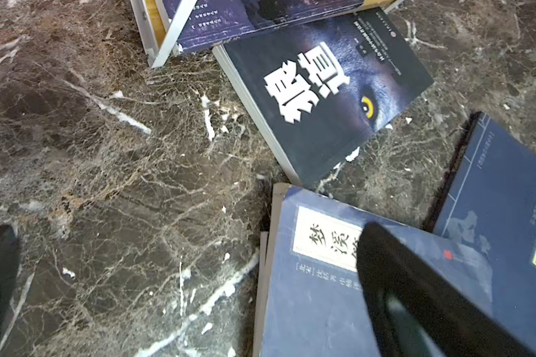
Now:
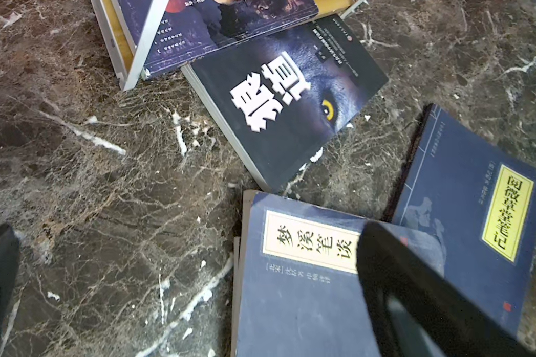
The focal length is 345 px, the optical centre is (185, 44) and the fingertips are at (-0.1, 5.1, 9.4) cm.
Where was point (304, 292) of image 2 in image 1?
[335, 298]
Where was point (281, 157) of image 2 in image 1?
[315, 152]
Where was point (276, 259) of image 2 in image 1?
[307, 260]
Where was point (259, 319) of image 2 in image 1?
[286, 322]
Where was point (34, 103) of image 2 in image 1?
[59, 72]
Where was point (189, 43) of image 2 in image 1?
[225, 22]
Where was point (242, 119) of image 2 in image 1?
[275, 108]
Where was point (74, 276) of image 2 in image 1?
[92, 254]
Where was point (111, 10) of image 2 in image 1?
out of view
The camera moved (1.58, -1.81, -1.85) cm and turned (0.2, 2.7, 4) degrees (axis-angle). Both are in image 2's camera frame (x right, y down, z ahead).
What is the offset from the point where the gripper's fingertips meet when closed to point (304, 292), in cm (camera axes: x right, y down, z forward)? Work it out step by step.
Match in image 1: (335, 298)
Lens distortion: small
Without the rotation = (335, 298) rotated by (-0.2, -2.7, -4) degrees = (333, 284)
Shift in x = 333 - 304 = 29 px
Pixels from centre = 333 - 185 = 148 px
Depth = (focal length · move right - pixels from centre · move ahead) / shift = (345 · 1.58 - 148 · (-1.85)) / 29 = (545.1 - (-273.8)) / 29 = 818.9 / 29 = 28.2 cm
Right of the camera ≈ 9.8 cm
Down from the camera ≈ 19.0 cm
Offset = (right, down, depth) - fingertips = (9.8, 19.0, 28.2) - (-0.1, 5.1, 9.4) = (9.9, 13.9, 18.8) cm
If I closed now, would that point be between the fingertips? no
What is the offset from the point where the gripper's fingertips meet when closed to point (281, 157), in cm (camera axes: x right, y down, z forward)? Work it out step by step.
Match in image 1: (315, 152)
Lens distortion: small
Without the rotation = (315, 152) rotated by (-0.2, -2.7, -4) degrees = (304, 143)
Shift in x = 304 - 281 = 23 px
Pixels from centre = 304 - 185 = 119 px
Depth = (focal length · move right - pixels from centre · move ahead) / shift = (345 · 1.58 - 119 · (-1.85)) / 23 = (545.1 - (-220.15)) / 23 = 765.25 / 23 = 33.3 cm
Right of the camera ≈ 9.3 cm
Down from the camera ≈ 10.2 cm
Offset = (right, down, depth) - fingertips = (9.3, 10.2, 33.3) - (-0.1, 5.1, 9.4) = (9.4, 5.1, 23.9) cm
If I closed now, would that point be between the fingertips? no
